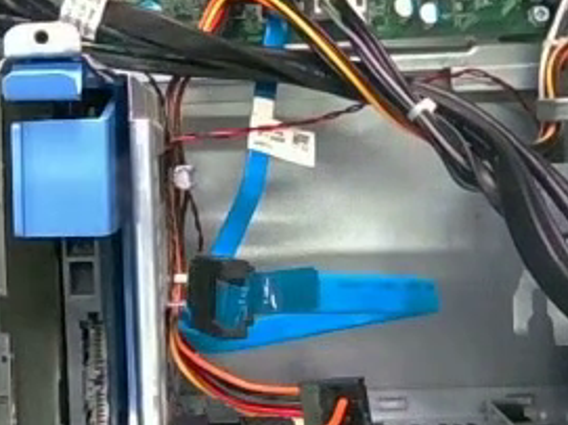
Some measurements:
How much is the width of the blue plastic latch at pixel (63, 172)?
Around 0.9 in
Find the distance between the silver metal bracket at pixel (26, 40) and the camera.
Around 7.3 in
